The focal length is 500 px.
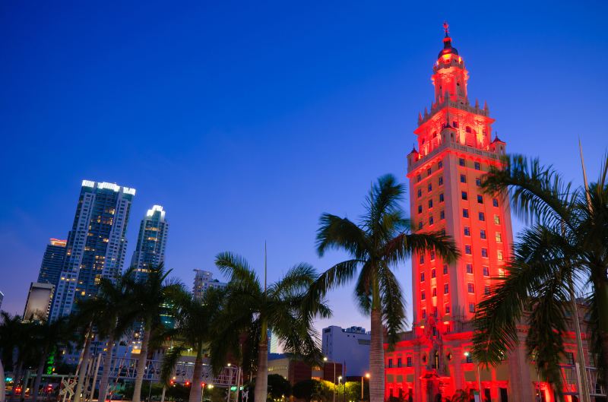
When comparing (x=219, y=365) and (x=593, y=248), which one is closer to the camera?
(x=593, y=248)

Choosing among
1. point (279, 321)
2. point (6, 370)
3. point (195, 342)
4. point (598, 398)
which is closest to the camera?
point (279, 321)

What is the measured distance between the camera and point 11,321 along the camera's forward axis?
66.6 metres

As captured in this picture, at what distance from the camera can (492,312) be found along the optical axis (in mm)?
11953

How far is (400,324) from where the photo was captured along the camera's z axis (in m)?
19.0

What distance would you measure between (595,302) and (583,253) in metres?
1.63

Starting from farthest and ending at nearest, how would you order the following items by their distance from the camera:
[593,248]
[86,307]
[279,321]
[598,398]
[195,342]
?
[598,398]
[86,307]
[195,342]
[279,321]
[593,248]

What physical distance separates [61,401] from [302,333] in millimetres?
49983

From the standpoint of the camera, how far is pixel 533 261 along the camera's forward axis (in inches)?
484

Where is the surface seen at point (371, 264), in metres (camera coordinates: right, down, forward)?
(2.60, 2.43, 19.14)

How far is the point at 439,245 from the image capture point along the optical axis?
1909 cm

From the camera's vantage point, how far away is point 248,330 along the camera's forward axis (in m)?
25.8

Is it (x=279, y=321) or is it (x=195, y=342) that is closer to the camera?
(x=279, y=321)

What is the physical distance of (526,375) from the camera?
66.9 meters

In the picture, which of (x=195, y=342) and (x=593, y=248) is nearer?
(x=593, y=248)

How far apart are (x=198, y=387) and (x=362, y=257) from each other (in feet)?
54.8

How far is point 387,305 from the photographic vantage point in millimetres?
18953

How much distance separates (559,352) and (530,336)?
0.78 meters

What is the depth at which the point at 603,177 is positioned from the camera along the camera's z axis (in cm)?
1275

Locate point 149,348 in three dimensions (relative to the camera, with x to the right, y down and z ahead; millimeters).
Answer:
(-11450, 10916, 36719)

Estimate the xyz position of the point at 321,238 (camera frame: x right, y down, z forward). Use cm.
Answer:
(70, 147, 1955)

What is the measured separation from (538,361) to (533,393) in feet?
209

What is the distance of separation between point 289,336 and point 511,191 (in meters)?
14.5
